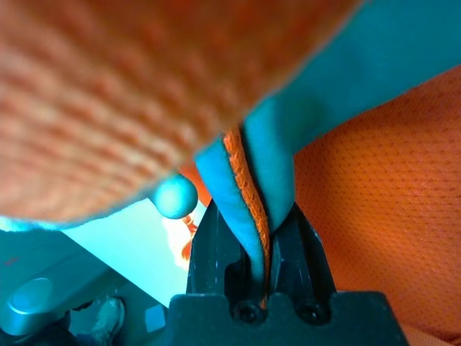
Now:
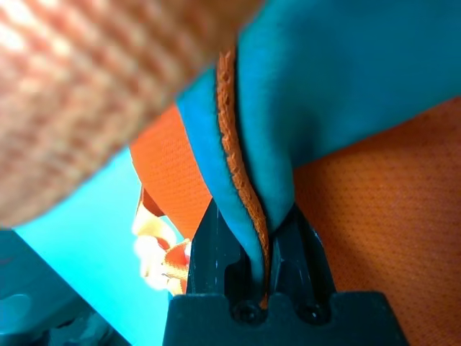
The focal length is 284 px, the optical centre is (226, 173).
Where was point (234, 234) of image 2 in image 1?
on the gripper
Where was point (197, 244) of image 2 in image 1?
on the gripper
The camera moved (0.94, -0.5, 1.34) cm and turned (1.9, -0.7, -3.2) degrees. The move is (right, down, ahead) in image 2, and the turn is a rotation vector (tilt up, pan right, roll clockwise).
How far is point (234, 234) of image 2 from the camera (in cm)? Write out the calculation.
Match in image 1: it moves with the camera, so can't triangulate
Estimated depth: about 8.2 cm
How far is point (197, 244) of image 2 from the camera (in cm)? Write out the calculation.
Match in image 1: it moves with the camera, so can't triangulate
Estimated depth: about 8.6 cm
